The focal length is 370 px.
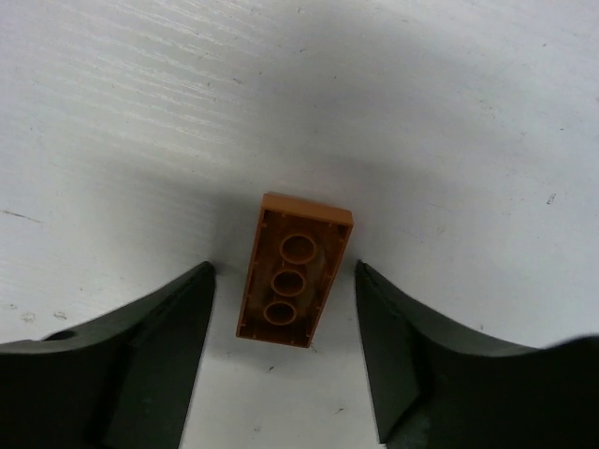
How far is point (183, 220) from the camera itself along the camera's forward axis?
0.141 m

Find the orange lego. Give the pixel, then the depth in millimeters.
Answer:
(296, 283), 145 millimeters

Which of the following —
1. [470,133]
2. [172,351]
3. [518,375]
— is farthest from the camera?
[470,133]

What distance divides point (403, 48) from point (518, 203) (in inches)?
2.94

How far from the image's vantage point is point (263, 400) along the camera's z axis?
0.666 ft

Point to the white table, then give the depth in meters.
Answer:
(449, 112), 0.120 meters

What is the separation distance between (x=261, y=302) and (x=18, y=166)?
101 millimetres

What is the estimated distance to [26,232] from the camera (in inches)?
5.63

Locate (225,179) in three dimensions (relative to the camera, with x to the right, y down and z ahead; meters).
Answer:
(-0.027, -0.018, 0.132)

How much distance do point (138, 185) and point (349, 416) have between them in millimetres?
172

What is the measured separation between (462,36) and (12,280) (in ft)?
0.641

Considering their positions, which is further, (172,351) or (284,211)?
(284,211)

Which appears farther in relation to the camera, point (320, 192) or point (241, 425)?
point (241, 425)

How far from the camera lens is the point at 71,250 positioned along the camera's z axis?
148 millimetres

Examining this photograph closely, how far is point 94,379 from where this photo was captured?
2.47 inches

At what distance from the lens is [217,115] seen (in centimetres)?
12.0

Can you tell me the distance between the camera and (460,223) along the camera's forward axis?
0.143 meters

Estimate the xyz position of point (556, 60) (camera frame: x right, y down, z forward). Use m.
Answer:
(0.079, -0.052, 0.112)

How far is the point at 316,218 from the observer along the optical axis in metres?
0.127
